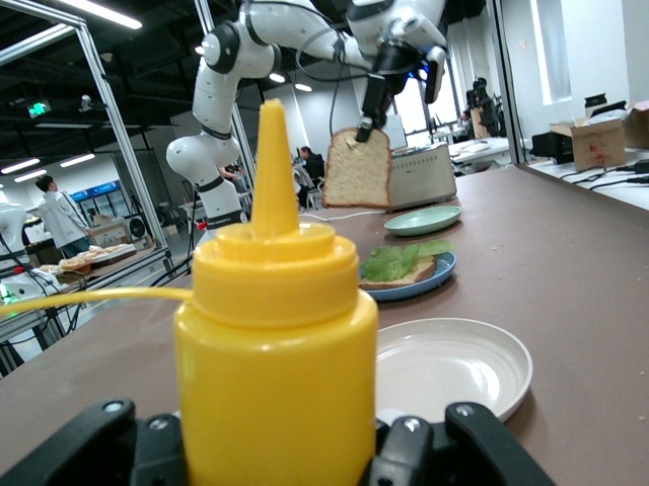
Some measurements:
How far back from the lens is the surface at (75, 385)?
1. 41.0 cm
2. 61.0 cm
2. 61.0 cm
Depth to the upright yellow squeeze bottle seen at (273, 344), please.
1. 13.6 cm
2. 2.5 cm
3. 4.4 cm
4. 7.7 cm
4. 7.7 cm
Of the two, the surface at (280, 415) and the surface at (467, 204), which is closest to the camera?
1. the surface at (467, 204)
2. the surface at (280, 415)
2. the surface at (280, 415)
